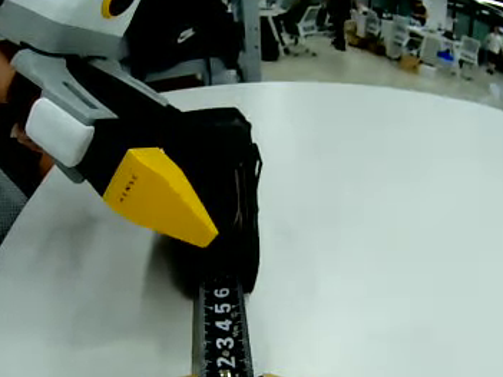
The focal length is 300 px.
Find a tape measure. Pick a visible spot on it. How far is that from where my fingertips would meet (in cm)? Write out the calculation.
Where the fingertips would meet: at (239, 364), depth ≈ 12.5 cm
Tape measure: at (224, 361), depth ≈ 11.8 cm
Forward = object depth − fingertip depth = 11.8 − 12.5 = -0.7 cm
Right of the fingertips ≈ -0.7 cm
Down from the fingertips ≈ -0.5 cm
Total distance = √(forward² + right² + down²) = √((-0.7)² + (-0.7)² + (-0.5)²) = 1.1 cm
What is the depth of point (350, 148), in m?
0.282
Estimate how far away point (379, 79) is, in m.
2.507
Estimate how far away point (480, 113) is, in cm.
39.8
